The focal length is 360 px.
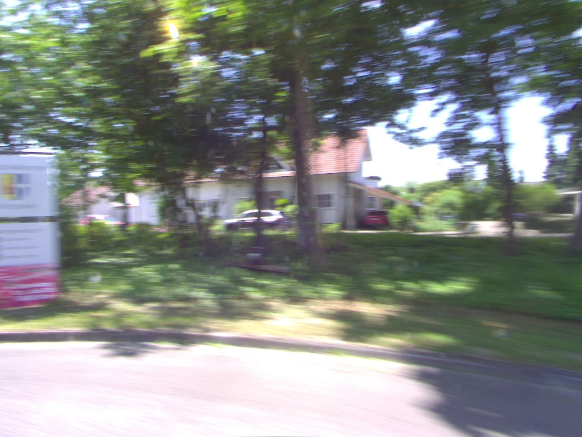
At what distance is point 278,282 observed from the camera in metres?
6.23

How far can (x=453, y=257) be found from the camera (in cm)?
901

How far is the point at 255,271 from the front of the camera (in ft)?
26.8

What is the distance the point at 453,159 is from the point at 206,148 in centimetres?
893

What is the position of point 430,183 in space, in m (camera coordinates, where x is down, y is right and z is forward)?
(-3.60, 14.86, 39.08)

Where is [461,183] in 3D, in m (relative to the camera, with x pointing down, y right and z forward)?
(-1.21, 6.17, 13.27)

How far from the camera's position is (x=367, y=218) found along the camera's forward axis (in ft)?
88.9

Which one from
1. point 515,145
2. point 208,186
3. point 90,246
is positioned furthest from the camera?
point 208,186

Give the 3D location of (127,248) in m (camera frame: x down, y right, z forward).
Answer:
(1.17, -6.53, 13.96)

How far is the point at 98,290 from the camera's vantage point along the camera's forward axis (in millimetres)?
6815

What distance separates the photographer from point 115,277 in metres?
7.58

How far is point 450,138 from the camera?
12.7 meters

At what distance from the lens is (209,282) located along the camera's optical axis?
22.0 feet

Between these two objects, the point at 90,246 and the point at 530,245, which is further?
the point at 90,246

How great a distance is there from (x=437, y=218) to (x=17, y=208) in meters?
27.5

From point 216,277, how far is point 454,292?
445 cm

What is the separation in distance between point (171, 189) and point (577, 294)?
1230cm

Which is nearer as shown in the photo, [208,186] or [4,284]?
[4,284]

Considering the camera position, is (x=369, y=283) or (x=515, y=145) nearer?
(x=369, y=283)

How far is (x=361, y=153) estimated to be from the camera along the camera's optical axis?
2848 cm

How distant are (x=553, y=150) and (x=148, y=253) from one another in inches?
2461

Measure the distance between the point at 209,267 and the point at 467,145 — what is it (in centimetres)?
1000

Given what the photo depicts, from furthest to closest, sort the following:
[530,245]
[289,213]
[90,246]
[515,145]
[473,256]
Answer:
1. [289,213]
2. [90,246]
3. [530,245]
4. [473,256]
5. [515,145]
